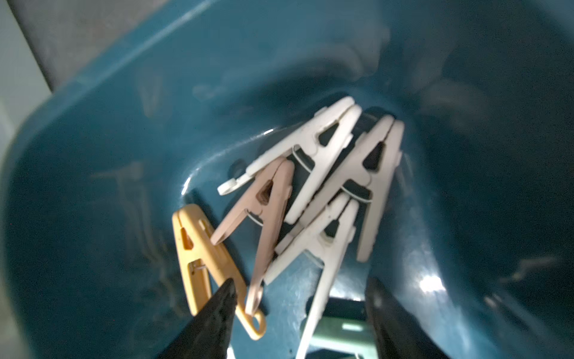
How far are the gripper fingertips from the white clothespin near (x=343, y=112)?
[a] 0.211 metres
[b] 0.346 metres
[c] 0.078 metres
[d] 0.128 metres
[c] 0.078 metres
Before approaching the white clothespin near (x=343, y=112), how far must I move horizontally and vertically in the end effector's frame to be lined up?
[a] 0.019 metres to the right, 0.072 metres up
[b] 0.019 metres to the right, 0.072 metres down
[a] 0.019 metres to the right, 0.072 metres up
